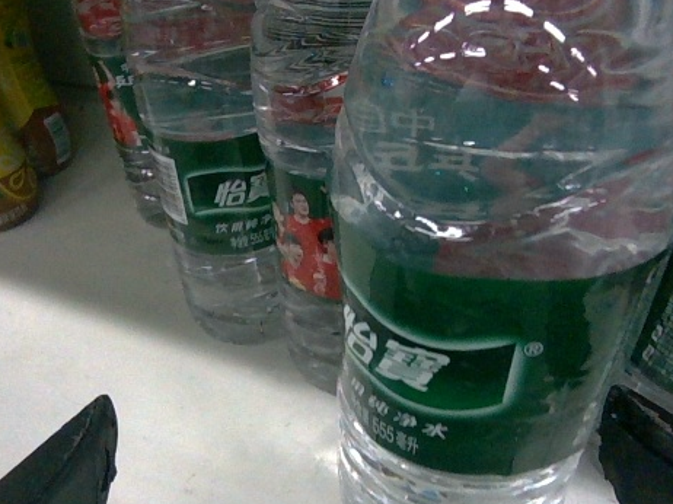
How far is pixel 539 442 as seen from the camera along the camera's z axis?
0.112 metres

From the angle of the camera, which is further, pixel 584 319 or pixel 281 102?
pixel 281 102

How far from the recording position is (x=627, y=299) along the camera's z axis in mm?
96

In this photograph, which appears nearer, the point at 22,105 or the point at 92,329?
the point at 92,329

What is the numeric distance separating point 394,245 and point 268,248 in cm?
16.2

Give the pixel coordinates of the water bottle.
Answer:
(496, 283)

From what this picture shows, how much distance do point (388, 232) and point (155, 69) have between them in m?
0.153

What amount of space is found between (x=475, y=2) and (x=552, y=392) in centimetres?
6.5

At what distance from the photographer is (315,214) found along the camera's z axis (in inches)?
7.82

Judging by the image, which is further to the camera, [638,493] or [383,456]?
[383,456]

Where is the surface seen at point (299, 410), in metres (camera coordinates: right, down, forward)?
(-0.017, 0.071, 0.257)

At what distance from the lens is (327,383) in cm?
25.9

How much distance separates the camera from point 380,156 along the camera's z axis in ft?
0.311

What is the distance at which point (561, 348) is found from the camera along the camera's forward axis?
0.096 meters

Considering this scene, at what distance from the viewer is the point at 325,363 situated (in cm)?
25.0

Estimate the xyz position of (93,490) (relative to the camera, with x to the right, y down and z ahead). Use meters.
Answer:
(-0.038, 0.037, 0.087)

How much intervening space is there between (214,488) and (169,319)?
10.7 centimetres

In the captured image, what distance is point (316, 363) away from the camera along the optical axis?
0.253m
